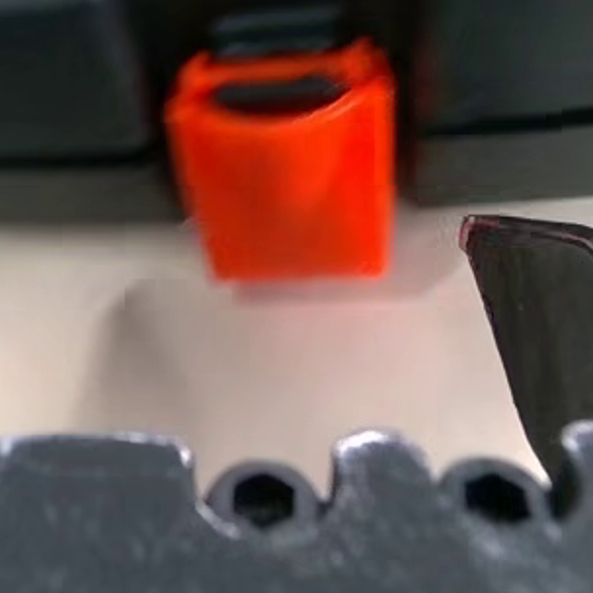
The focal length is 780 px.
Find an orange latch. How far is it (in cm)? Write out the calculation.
Location: (279, 139)
Endpoints: (176, 167), (393, 155)
Span in pixels = sqrt((393 - 176)**2 + (167 - 155)**2) = 217 px
Physical span ~ 2.9 cm
Distance from the camera = focal length * physical span / span in pixels = 780 * 2.9 / 217 = 10.4 cm
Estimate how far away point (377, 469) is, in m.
0.05
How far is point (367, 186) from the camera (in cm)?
10.4
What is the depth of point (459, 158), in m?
0.12
